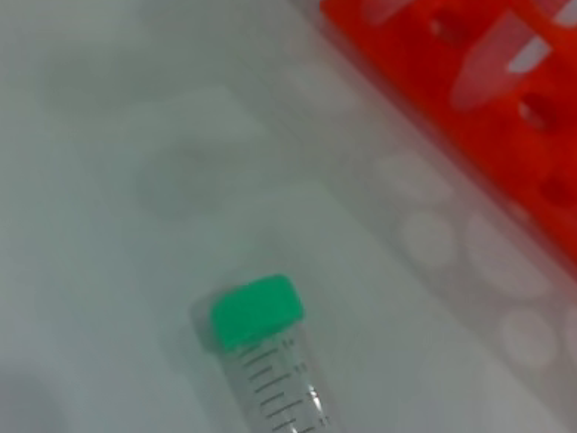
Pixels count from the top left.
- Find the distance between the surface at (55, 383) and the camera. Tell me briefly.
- The depth of the surface at (55, 383) is 192 mm.
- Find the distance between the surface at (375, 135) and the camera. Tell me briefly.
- The depth of the surface at (375, 135) is 253 mm.
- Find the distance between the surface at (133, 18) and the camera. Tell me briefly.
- The depth of the surface at (133, 18) is 240 mm.
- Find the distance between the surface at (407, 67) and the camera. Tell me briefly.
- The depth of the surface at (407, 67) is 255 mm.
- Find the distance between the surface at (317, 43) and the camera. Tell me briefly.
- The depth of the surface at (317, 43) is 259 mm.
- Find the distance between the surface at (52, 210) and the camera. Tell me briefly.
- The depth of the surface at (52, 210) is 208 mm.
